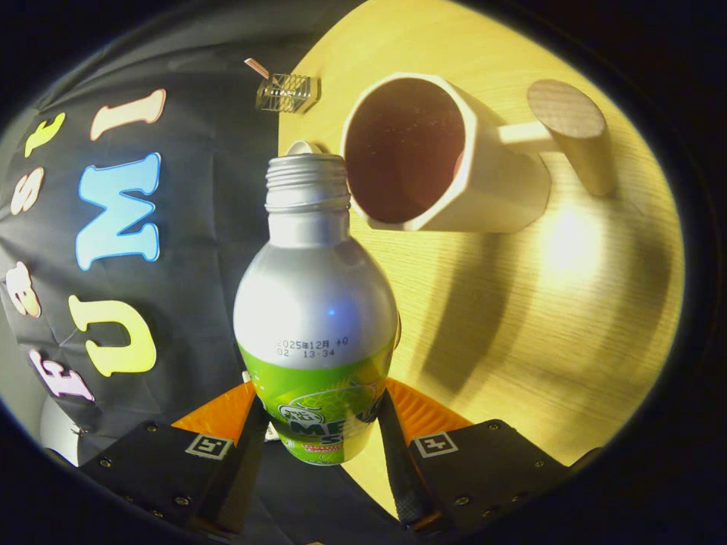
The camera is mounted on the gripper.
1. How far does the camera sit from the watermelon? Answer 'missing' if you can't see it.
missing
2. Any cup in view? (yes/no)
yes
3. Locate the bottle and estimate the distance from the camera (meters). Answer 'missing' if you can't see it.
[316, 303], 0.074 m
